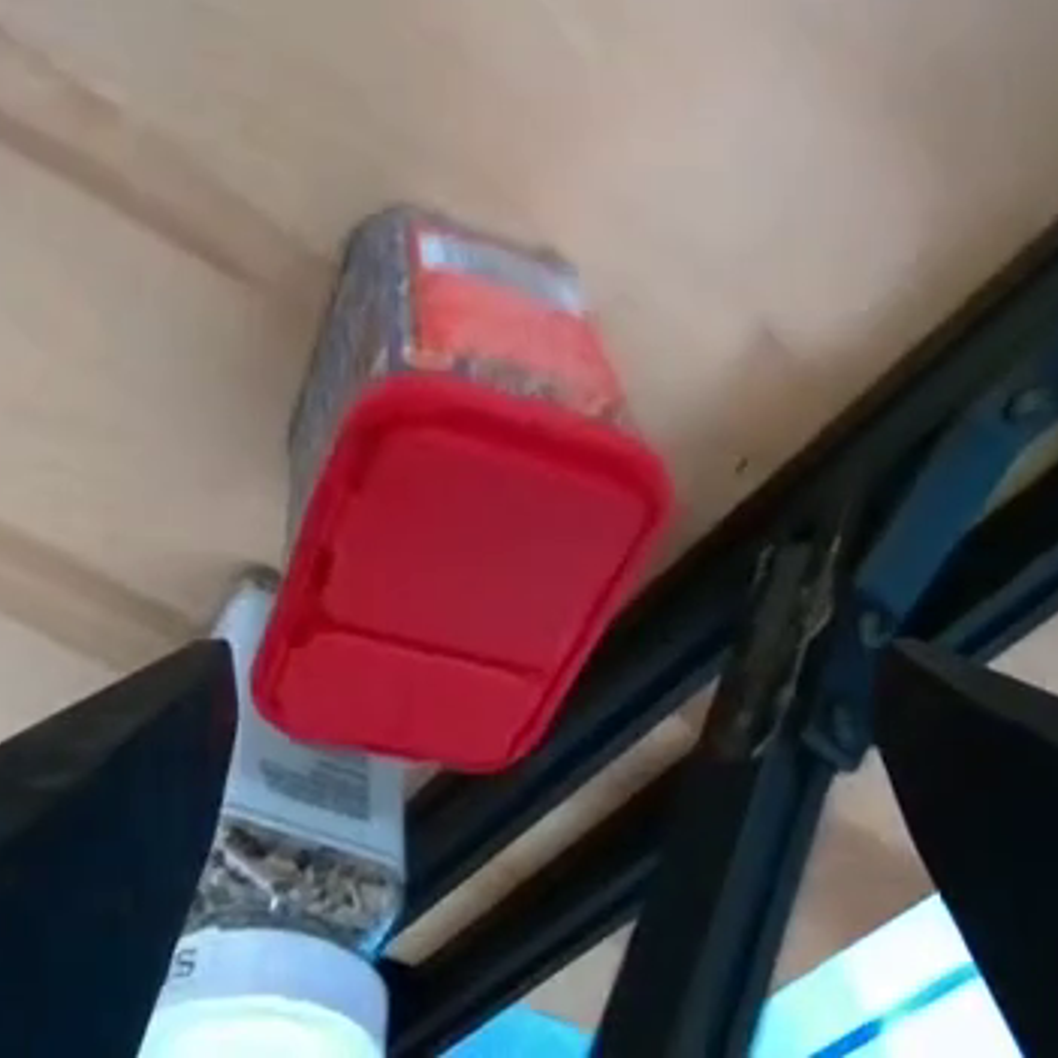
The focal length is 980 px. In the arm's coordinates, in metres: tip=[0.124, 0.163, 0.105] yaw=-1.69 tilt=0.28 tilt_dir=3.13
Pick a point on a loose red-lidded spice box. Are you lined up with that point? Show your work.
Loose red-lidded spice box: pixel (456, 580)
Spot straight below the gripper: (546, 494)
Error right in the picture ~ -0.013 m
Error up in the picture ~ -0.016 m
Picture right, in the arm's axes = (cos(yaw), sin(yaw)) = (cos(-1.69), sin(-1.69)) = (-0.119, -0.993)
Picture up, in the arm's axes = (-sin(yaw), cos(yaw)) = (0.993, -0.119)
Move = error right * picture right + error up * picture up = -0.013 * (-0.119, -0.993) + (-0.016) * (0.993, -0.119) = (-0.014, 0.015) m
Goal = tip + move = (0.124, 0.163) + (-0.014, 0.015) = (0.110, 0.178) m
Distance to move = sqrt((-0.014)**2 + 0.015**2) = 0.021 m
Lined up (within 0.02 m)? 0.021 >= 0.02, so no
